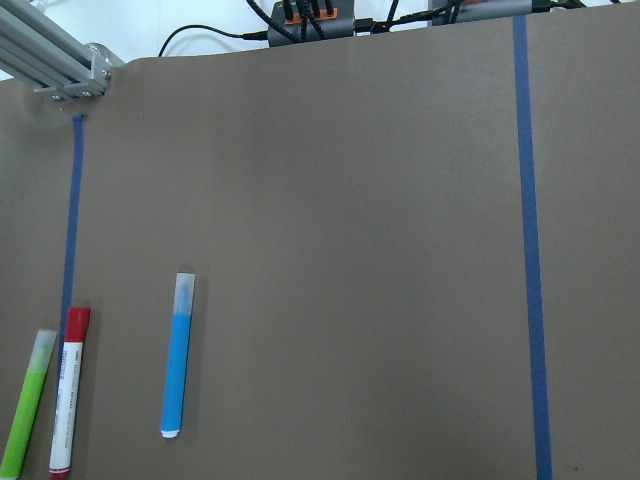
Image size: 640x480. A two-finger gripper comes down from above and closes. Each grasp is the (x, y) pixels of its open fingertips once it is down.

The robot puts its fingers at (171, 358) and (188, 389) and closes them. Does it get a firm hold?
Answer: No

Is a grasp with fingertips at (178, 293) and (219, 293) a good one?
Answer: No

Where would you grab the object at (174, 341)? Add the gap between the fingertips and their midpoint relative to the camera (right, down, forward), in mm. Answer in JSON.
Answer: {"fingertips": [[162, 350], [200, 354]], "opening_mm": 35, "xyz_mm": [-117, 96, 389]}

